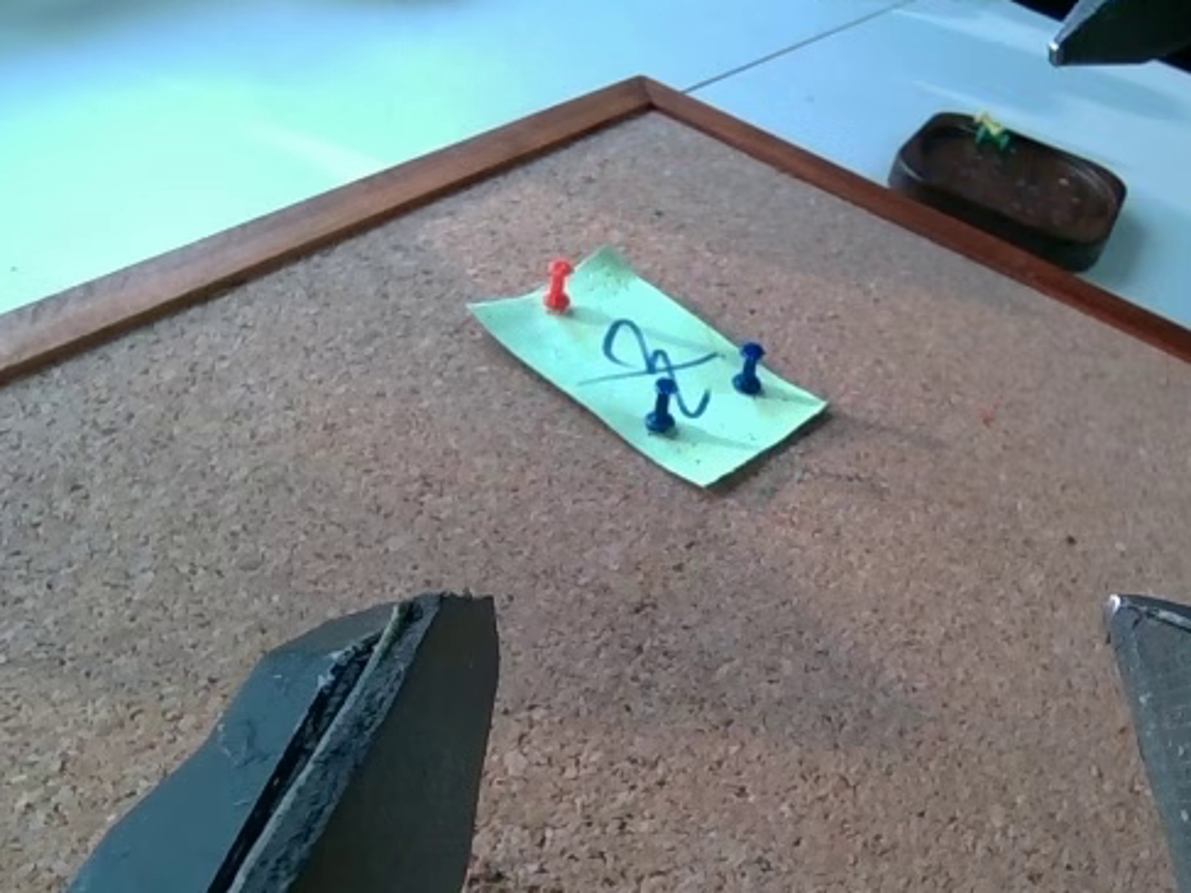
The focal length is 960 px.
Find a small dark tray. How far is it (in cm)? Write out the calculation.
Pixel: (1011, 187)
Edges: (910, 137), (1111, 231)
Apparent span = √((1111 − 910)² + (231 − 137)²) = 222 px
Actual span ≈ 8.8 cm
Distance = focal length × actual span / apparent span = 960 × 8.8 / 222 = 38.1 cm
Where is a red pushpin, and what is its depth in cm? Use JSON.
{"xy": [558, 282], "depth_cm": 25.5}
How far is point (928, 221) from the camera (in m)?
0.339
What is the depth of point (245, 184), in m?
0.272
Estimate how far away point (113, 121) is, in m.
0.279
